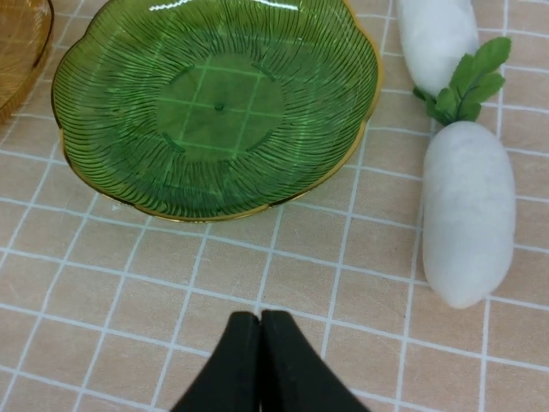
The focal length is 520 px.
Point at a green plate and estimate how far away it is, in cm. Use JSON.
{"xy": [216, 92], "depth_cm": 41.4}
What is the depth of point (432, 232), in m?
0.33
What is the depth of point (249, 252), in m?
0.37
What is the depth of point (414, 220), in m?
0.38
